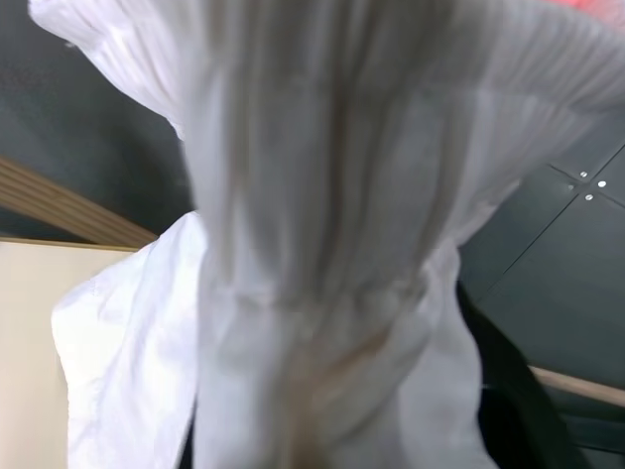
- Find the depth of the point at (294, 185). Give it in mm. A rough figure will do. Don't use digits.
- Sixty-two millimetres
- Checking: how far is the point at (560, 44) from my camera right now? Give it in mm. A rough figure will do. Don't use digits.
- Sixty millimetres
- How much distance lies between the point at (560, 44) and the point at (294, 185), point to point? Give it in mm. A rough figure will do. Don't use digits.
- Forty-seven millimetres
